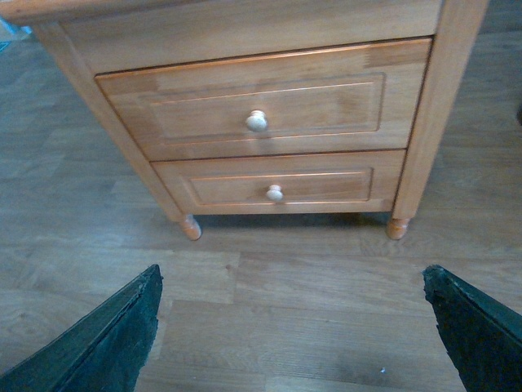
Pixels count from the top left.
How far should the jaws open to grab the round pale knob at column 256, row 122? -> 1.0 inches
Pick the farther one: the round pale knob at column 256, row 122 or the drawer at column 345, row 181. -> The drawer
